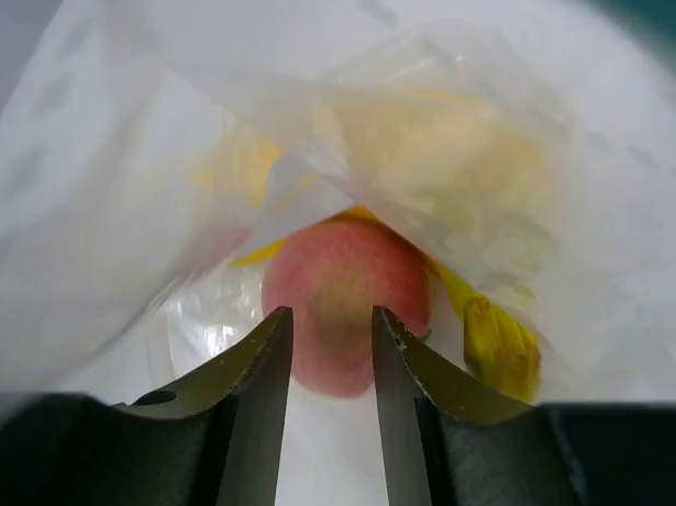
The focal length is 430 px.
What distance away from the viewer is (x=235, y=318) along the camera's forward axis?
0.797ft

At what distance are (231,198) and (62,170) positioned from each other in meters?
0.183

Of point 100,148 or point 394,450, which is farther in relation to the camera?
point 100,148

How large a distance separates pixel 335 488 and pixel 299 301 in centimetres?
10.1

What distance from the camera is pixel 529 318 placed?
189 millimetres

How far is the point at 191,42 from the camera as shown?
12.88 inches

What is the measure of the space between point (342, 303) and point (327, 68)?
0.166 meters

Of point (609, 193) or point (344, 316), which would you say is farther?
point (609, 193)

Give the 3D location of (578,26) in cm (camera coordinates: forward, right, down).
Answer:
(21.6, 12.3, -11.5)

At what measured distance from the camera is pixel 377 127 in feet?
0.774

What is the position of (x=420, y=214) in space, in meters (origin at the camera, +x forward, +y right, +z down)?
(0.217, 0.042, -0.019)

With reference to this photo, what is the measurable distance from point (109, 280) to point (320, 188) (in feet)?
0.555

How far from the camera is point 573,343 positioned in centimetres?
18.4

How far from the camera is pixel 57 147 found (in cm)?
36.0

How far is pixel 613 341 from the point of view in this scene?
0.178m

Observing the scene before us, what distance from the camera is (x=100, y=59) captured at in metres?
0.367

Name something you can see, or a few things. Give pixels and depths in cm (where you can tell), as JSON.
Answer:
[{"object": "bag", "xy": [156, 154], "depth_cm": 31.1}, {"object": "banana", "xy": [501, 340]}]

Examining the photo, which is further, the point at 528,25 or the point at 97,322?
the point at 97,322
